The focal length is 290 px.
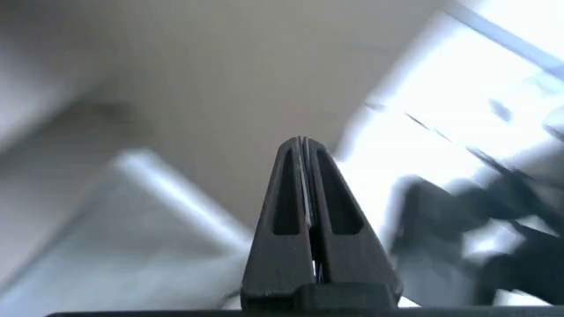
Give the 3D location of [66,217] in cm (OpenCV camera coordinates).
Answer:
(-47.8, 12.7, 63.6)

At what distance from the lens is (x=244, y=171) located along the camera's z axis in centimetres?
73.5

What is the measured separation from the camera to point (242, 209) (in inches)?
33.29

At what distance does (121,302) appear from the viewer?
2.199ft

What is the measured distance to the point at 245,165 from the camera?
72.0 cm

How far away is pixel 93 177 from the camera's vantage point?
695 mm

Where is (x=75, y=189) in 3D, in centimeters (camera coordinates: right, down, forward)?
(-48.1, 6.7, 66.8)

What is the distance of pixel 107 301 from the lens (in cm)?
66.2

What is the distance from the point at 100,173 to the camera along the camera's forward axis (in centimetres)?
70.5

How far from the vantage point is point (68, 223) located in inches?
25.36

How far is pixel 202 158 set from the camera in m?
0.75
